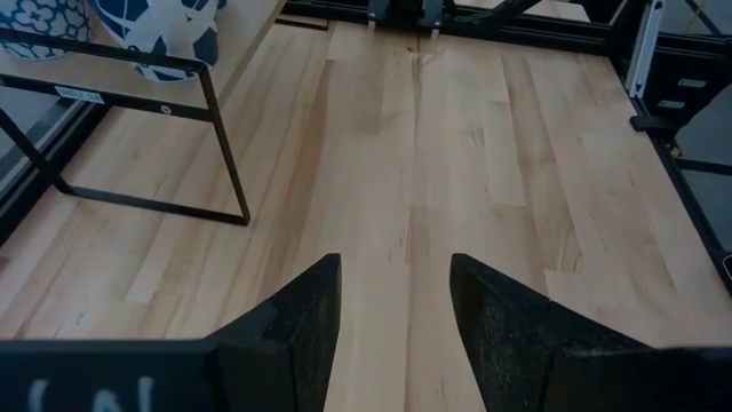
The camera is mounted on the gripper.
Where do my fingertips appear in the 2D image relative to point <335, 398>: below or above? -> Above
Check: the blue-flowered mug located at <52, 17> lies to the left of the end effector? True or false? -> True
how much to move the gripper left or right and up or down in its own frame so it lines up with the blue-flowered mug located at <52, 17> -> Left: 9.3 inches, then up: 3.7 inches
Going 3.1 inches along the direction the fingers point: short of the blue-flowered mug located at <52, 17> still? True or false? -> True
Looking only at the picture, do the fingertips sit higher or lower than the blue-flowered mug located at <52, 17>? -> Lower
